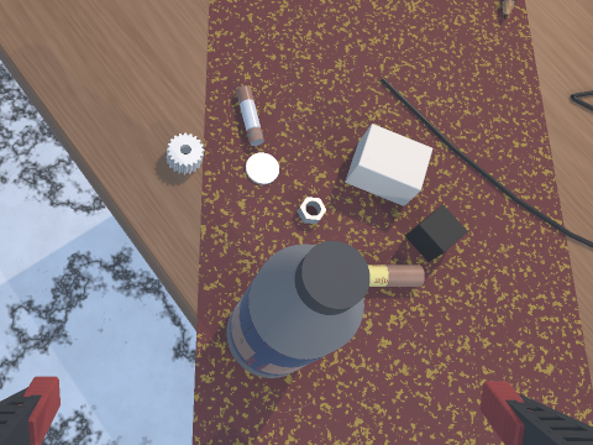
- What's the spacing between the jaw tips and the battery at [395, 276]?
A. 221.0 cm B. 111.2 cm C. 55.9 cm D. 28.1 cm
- D
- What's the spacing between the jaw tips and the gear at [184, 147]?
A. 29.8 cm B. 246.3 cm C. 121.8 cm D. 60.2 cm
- A
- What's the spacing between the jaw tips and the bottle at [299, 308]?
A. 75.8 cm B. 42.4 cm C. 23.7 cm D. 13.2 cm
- D
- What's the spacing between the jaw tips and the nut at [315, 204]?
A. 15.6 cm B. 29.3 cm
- B
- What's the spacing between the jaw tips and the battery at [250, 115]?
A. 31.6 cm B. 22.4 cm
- A
